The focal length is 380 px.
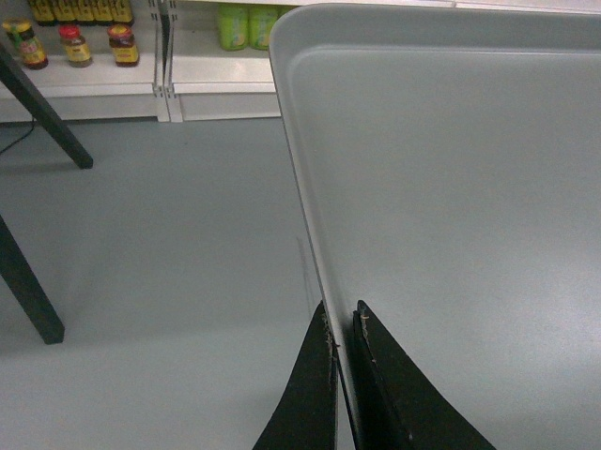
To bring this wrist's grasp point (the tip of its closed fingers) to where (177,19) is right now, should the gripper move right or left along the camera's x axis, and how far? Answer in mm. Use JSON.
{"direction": "left", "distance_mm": 489}

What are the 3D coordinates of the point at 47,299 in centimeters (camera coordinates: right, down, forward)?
(-57.6, 15.1, 84.4)

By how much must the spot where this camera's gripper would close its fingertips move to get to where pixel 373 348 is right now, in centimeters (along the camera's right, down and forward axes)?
(0.5, 0.2, -2.2)

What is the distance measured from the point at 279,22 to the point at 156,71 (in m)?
1.25

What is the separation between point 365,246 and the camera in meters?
0.12

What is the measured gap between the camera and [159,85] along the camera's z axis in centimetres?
120.6

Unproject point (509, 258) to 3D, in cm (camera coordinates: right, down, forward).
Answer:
(6.5, 0.8, 12.0)

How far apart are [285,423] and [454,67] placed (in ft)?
0.57

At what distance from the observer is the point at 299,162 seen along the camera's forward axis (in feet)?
0.41

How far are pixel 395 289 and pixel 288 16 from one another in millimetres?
121

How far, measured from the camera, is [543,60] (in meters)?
0.19

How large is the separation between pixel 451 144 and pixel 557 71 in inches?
3.64

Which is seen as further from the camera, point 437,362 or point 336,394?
point 437,362

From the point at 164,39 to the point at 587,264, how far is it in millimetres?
1558

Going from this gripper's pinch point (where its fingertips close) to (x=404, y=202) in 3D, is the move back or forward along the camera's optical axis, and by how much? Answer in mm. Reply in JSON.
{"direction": "forward", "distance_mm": 28}

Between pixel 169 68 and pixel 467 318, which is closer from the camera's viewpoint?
pixel 467 318

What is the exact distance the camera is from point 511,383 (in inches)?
3.88

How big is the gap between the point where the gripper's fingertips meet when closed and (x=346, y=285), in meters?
0.01

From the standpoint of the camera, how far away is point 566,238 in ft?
0.42

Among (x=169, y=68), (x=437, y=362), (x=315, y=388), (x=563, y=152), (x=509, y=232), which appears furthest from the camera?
(x=169, y=68)

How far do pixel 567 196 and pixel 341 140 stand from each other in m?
0.09

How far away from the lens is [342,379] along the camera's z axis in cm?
8.5

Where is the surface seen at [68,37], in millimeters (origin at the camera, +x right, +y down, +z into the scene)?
(-698, -577, 1114)

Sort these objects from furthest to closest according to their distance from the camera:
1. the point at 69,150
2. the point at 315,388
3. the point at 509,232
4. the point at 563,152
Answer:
1. the point at 69,150
2. the point at 563,152
3. the point at 509,232
4. the point at 315,388

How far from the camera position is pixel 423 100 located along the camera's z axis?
6.35 inches

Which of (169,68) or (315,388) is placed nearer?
(315,388)

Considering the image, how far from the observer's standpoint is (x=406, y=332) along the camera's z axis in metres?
0.10
